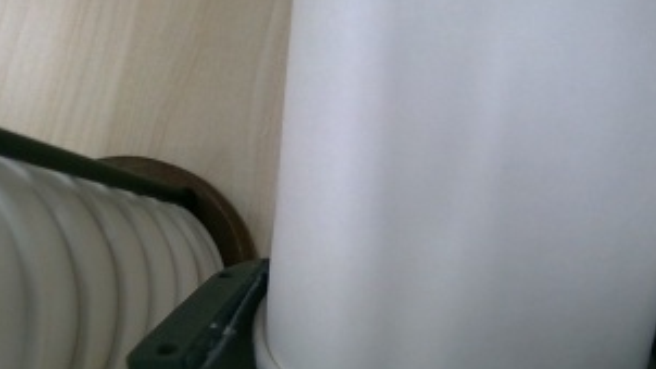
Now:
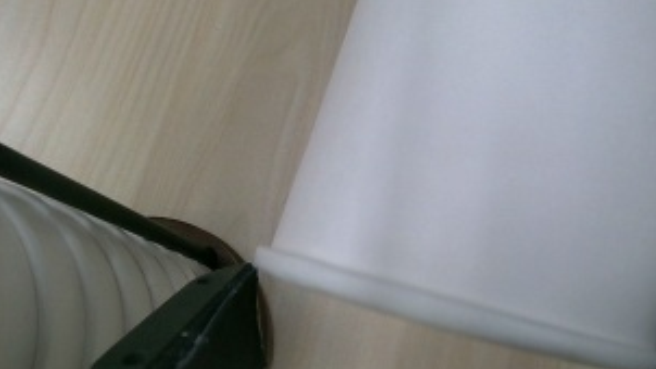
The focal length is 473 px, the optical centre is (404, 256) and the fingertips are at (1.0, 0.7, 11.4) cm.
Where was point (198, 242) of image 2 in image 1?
[176, 183]
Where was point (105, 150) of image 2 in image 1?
[71, 81]
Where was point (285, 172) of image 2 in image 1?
[267, 101]
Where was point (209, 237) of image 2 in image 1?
[188, 177]
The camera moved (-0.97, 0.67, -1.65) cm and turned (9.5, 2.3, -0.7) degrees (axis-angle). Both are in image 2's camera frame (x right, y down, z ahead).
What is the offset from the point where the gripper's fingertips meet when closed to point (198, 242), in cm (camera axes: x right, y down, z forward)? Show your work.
Same point in image 1: (176, 183)
Lens distortion: small
Without the rotation = (176, 183) rotated by (-9.5, -2.3, 0.7) degrees = (156, 258)
Disparity in x = 156 - 198 = -42 px
Pixels from centre = 156 - 404 = -248 px
Depth = (focal length * move right - pixels from centre * move ahead) / disparity = (473 * (-0.97) - (-248) * (-1.65)) / (-42) = (-458.81 - 409.2) / (-42) = -868.01 / (-42) = 20.7 cm
Right of the camera = (x - centre x) * depth / focal length = (198 - 404) * 20.7 / 473 = -9.0 cm
Down from the camera = (y - centre y) * depth / focal length = (242 - 256) * 20.7 / 473 = -0.6 cm
From the fingertips = (right, down, depth) - fingertips = (-9.0, -0.6, 20.7) - (1.0, 0.7, 11.4) = (-10.0, -1.3, 9.3) cm
If I closed now, would that point be between the fingertips? no
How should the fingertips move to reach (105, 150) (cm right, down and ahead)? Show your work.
Same point in image 1: (71, 81)
Lens distortion: small
Without the rotation = (71, 81) rotated by (-9.5, -2.3, 0.7) degrees = (60, 158)
Disparity in x = 60 - 105 = -45 px
Pixels from centre = 60 - 404 = -344 px
Depth = (focal length * move right - pixels from centre * move ahead) / disparity = (473 * (-0.97) - (-344) * (-1.65)) / (-45) = (-458.81 - 567.6) / (-45) = -1026.41 / (-45) = 22.8 cm
Right of the camera = (x - centre x) * depth / focal length = (105 - 404) * 22.8 / 473 = -14.4 cm
Down from the camera = (y - centre y) * depth / focal length = (150 - 256) * 22.8 / 473 = -5.1 cm
From the fingertips = (right, down, depth) - fingertips = (-14.4, -5.1, 22.8) - (1.0, 0.7, 11.4) = (-15.4, -5.8, 11.4) cm
If I closed now, would that point be between the fingertips? no
